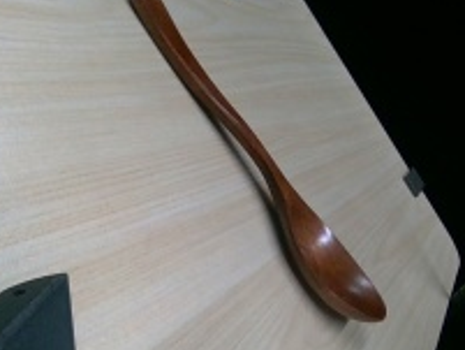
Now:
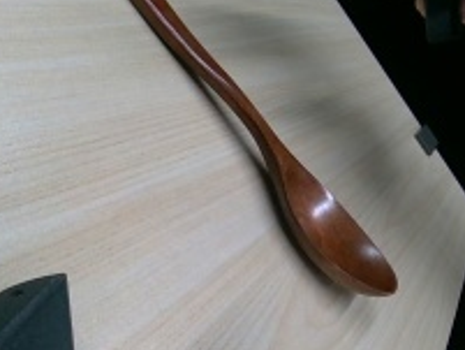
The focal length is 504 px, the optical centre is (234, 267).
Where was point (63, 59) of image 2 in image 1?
[105, 99]
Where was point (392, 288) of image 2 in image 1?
[381, 316]
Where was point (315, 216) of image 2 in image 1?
[314, 247]
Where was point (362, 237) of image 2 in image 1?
[355, 268]
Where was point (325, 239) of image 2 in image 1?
[322, 269]
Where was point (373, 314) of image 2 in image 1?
[364, 338]
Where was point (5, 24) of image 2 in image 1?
[59, 68]
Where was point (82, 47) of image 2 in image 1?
[119, 90]
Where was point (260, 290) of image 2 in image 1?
[266, 311]
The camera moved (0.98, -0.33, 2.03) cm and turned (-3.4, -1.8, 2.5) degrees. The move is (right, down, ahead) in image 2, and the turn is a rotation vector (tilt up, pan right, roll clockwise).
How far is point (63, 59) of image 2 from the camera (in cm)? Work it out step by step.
Match in image 1: (105, 99)
Lens distortion: small
Corrected for the turn = (105, 99) rotated by (3.4, 1.8, -2.5) degrees = (111, 72)
Parallax in x = 111 − 63 = 48 px
Pixels from centre = 111 − 234 = -123 px
Depth = (focal length × move right − pixels from centre × move ahead) / parallax = (504 × 0.98 − (-123) × 2.03) / 48 = (493.92 − (-249.69)) / 48 = 743.61 / 48 = 15.5 cm
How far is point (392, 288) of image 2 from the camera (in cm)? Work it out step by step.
Match in image 1: (381, 316)
Lens distortion: small
Corrected for the turn = (381, 316) rotated by (3.4, 1.8, -2.5) degrees = (399, 279)
Parallax in y = 279 − 288 = -9 px, too small to triangulate
Depth by eye ≈ 20.2 cm
